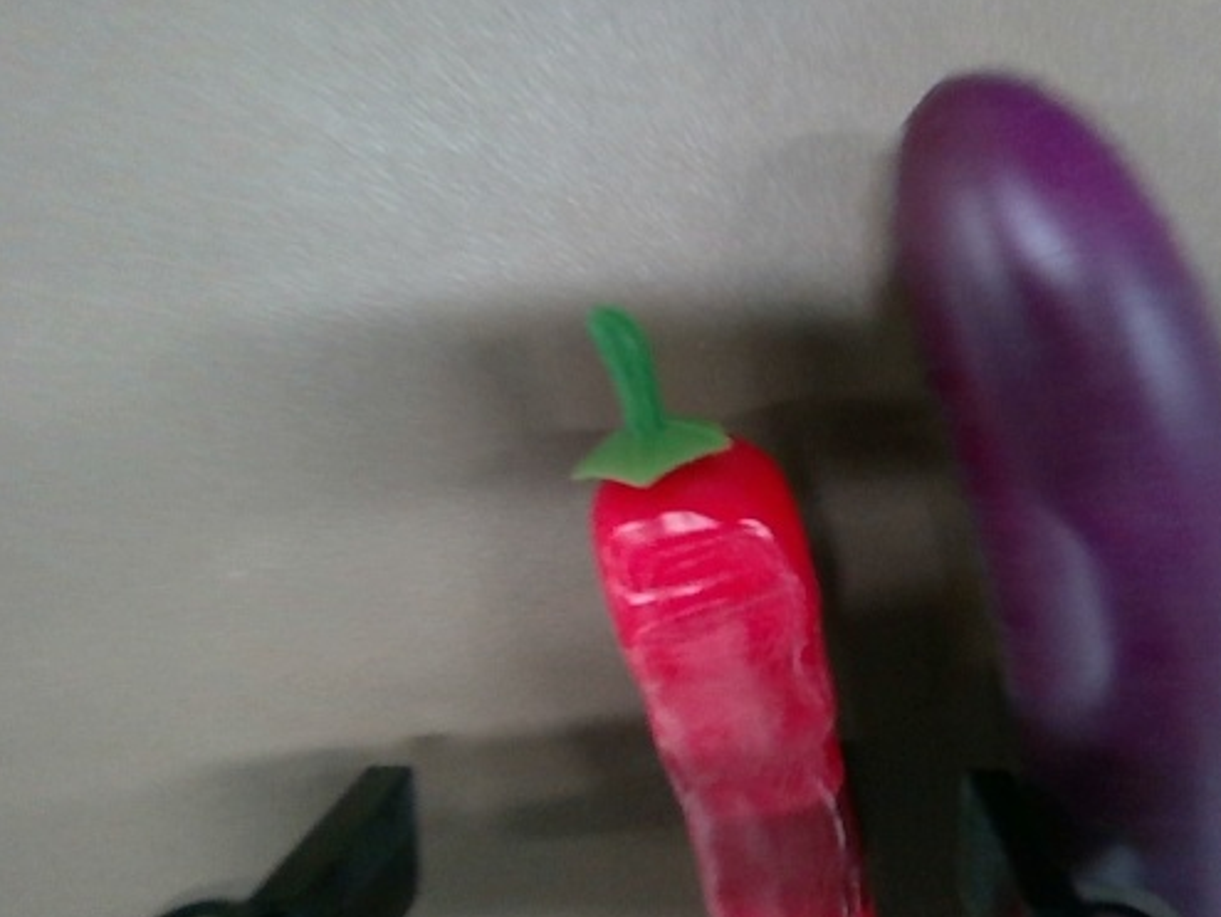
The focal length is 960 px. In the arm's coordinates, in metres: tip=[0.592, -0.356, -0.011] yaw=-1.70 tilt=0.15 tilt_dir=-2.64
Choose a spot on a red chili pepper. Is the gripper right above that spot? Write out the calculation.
Red chili pepper: at (732, 745)
Spot straight below the gripper: (691, 793)
Error right in the picture ≈ 0.006 m
Error up in the picture ≈ 0.020 m
Picture right, in the arm's axes = (cos(yaw), sin(yaw)) = (cos(-1.70), sin(-1.70)) = (-0.129, -0.992)
Picture up, in the arm's axes = (-sin(yaw), cos(yaw)) = (0.992, -0.129)
Move = error right · picture right + error up · picture up = 0.006 · (-0.129, -0.992) + 0.020 · (0.992, -0.129) = (0.019, -0.009) m
New position = tip + move = (0.592, -0.356) + (0.019, -0.009) = (0.611, -0.365) m
Length of the move = √(0.019² + (-0.009)²) = 0.021 m
Lined up (within 0.02 m)? 0.021 ≥ 0.02, so no
